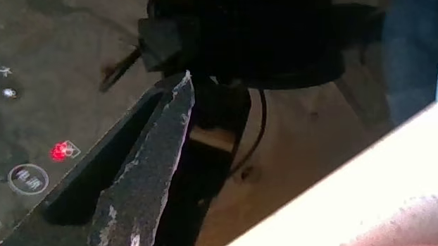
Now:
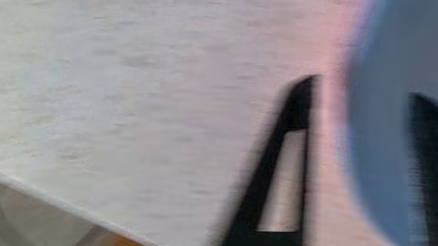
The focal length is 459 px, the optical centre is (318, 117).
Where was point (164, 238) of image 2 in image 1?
out of view
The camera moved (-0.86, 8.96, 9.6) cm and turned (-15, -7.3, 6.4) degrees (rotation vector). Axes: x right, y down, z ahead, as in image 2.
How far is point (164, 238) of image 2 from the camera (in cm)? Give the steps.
Match in image 1: out of view, so can't triangulate
Depth by eye: about 20.6 cm
